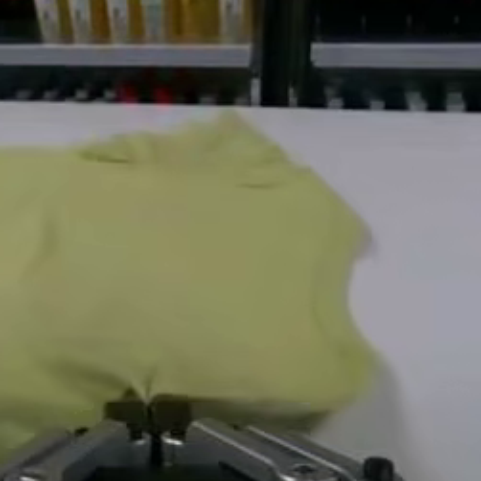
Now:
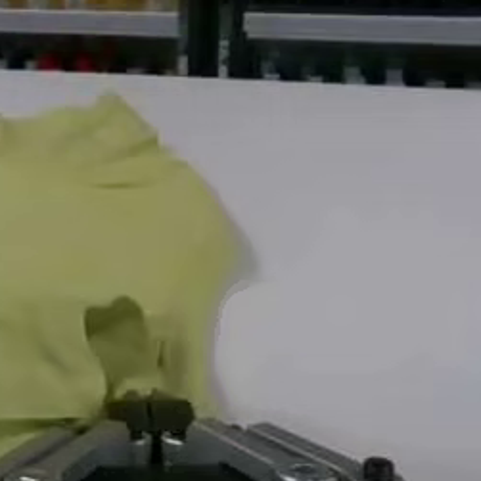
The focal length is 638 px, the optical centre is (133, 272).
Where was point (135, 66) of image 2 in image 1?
[206, 94]
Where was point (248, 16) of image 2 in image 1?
[315, 47]
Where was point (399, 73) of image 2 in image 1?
[459, 96]
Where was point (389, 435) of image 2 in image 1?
[460, 383]
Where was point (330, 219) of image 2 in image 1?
[405, 225]
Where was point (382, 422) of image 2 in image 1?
[454, 374]
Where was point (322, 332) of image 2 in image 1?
[404, 311]
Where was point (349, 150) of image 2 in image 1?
[419, 169]
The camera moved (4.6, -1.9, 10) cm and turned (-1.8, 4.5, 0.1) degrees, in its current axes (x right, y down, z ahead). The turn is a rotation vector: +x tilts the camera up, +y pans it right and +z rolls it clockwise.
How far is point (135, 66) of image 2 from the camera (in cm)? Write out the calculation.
Same point in image 1: (206, 94)
Lens distortion: small
With the camera's turn undone = (206, 94) rotated by (1.8, -4.5, -0.1) degrees = (156, 73)
Disparity in x = 156 - 135 = 21 px
Pixels from centre = 156 - 133 = 23 px
Depth = (focal length × move right - pixels from centre × move ahead) / disparity = (638 × 4.6 - 23 × 10) / 21 = (2934.8 - 230) / 21 = 2704.8 / 21 = 128.8 cm
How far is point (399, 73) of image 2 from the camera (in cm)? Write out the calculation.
Same point in image 1: (459, 96)
Lens distortion: small
With the camera's turn undone = (459, 96) rotated by (1.8, -4.5, -0.1) degrees = (400, 80)
Disparity in y = 80 - 73 = 7 px, too small to triangulate
Depth by eye ≈ 118.0 cm
